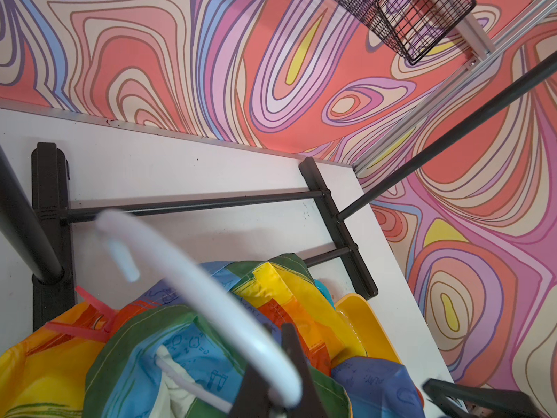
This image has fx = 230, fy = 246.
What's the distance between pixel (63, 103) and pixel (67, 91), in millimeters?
Around 26 mm
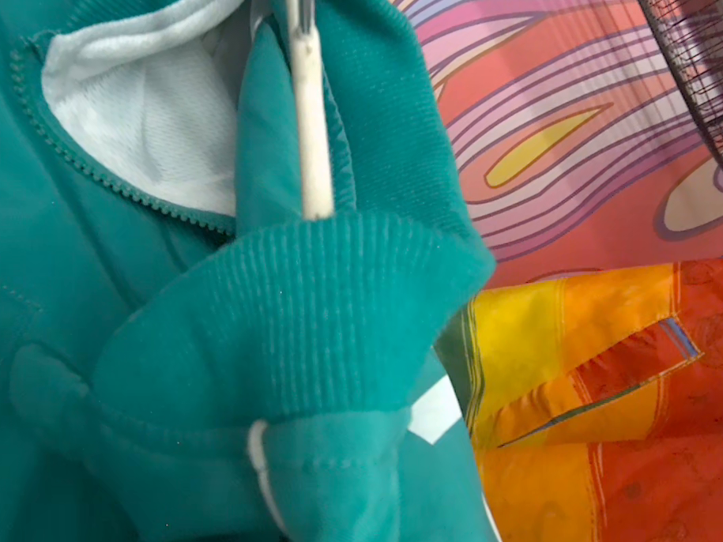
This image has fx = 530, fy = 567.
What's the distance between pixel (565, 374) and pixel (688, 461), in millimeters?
Around 107 mm
